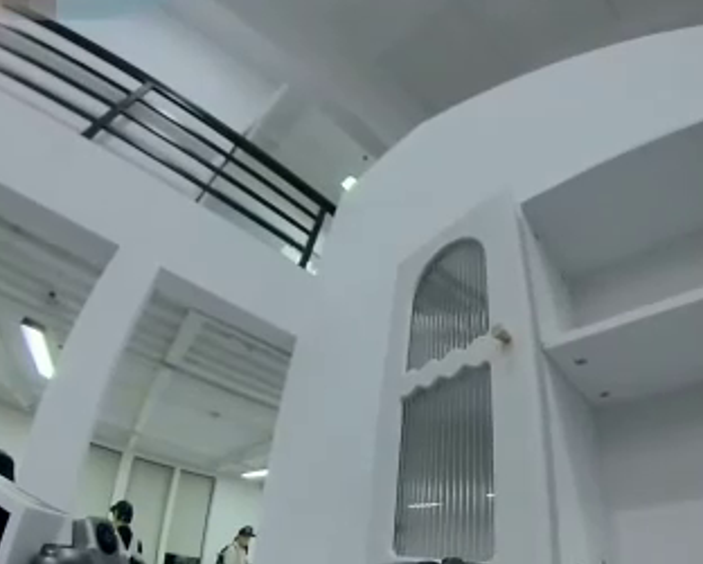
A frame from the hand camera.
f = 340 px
How far off is the surface at (668, 213) from the surface at (458, 384) (centimetres)? Answer in JSON. -> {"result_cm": 51.6}
Which of the surface at (501, 373) and the surface at (458, 384) is at the front, depth-wise? Answer in JSON. -> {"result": "surface at (501, 373)"}
Figure out whether the surface at (494, 80) or the surface at (526, 357) is nearer the camera. Answer in JSON. -> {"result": "surface at (526, 357)"}
Estimate how far from the lens the surface at (278, 235) is. [centimetres] Answer in JSON. -> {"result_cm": 247.8}
Tell me how far it is between the surface at (278, 235) and the surface at (526, 357). [centimetres] Answer in JSON. -> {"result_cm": 226.5}
Compute the norm of the vector from the surface at (645, 111) to the surface at (494, 80). [centimetres] Answer in JSON. -> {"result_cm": 364.8}
